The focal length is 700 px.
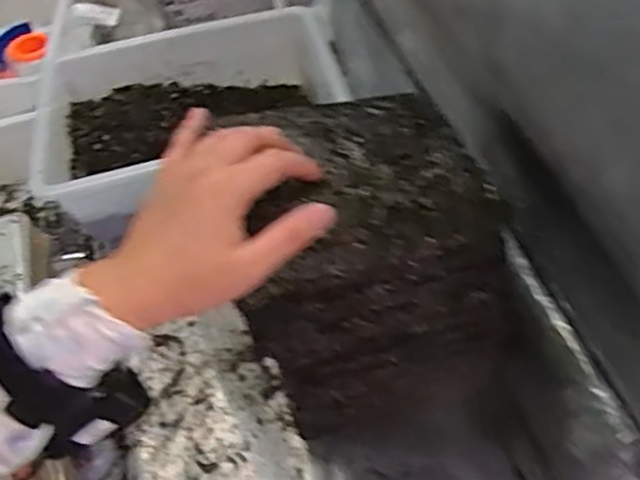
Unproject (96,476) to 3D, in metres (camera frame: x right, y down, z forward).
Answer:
(-0.216, 0.229, 0.686)

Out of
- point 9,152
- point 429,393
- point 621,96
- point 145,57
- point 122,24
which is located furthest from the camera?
point 122,24

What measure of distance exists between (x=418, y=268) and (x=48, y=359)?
0.786 feet

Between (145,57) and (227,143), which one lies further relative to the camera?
(145,57)

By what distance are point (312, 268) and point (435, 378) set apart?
212 mm

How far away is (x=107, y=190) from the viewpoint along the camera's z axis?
0.76m

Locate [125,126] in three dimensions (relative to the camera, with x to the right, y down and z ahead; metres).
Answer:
(-0.241, -0.141, 0.877)

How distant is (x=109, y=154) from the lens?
2.858ft

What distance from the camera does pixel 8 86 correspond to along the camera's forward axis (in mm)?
1120

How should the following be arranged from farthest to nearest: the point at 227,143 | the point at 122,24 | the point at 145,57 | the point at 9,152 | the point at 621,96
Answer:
the point at 122,24
the point at 9,152
the point at 145,57
the point at 227,143
the point at 621,96

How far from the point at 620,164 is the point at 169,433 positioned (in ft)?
1.66

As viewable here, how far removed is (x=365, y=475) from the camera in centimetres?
62.6

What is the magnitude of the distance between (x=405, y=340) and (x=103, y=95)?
0.63 metres

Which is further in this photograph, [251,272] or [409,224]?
[409,224]

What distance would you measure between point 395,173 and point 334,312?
0.11 m

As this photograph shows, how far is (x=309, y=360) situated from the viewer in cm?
54.7

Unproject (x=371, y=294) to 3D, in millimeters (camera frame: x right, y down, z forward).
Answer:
(37, 39, 491)

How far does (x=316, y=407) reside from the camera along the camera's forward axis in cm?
60.8

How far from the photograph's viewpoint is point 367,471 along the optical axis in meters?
0.63

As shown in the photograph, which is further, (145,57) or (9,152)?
(9,152)

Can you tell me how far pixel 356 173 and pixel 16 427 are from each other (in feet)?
0.87

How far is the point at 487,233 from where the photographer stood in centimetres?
47.6

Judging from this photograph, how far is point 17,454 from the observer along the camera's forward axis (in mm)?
420
